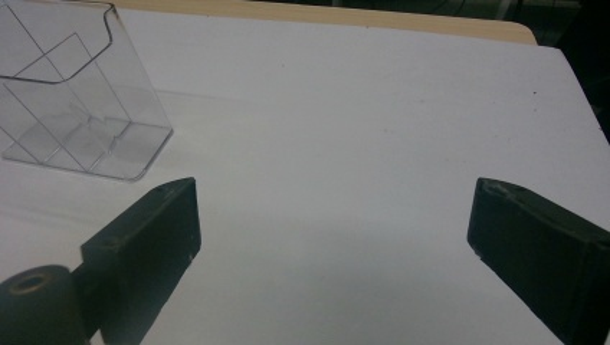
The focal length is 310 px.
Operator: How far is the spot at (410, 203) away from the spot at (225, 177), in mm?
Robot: 131 millimetres
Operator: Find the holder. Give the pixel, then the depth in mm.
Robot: (74, 108), 180 millimetres
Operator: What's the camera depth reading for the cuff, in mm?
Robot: I can't answer that: there isn't a cuff in the photo.
